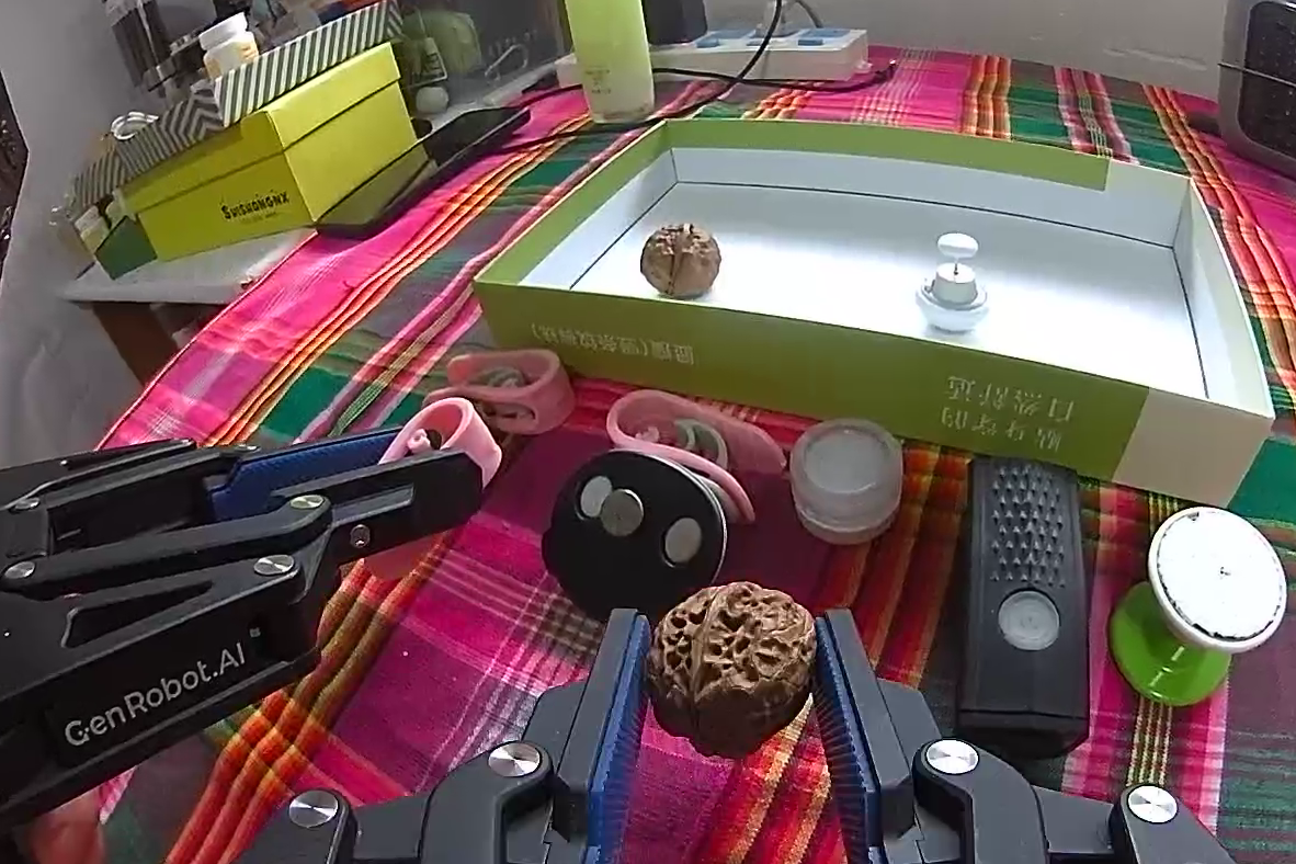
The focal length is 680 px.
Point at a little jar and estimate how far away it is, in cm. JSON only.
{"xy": [847, 480], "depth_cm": 15.4}
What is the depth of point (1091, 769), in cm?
11.5
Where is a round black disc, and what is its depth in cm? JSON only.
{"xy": [638, 535], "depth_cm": 15.3}
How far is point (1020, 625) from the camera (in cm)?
11.9
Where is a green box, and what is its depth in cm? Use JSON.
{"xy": [839, 374], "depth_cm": 17.5}
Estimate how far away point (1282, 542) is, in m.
0.138
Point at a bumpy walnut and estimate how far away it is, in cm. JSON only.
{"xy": [731, 683], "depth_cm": 9.9}
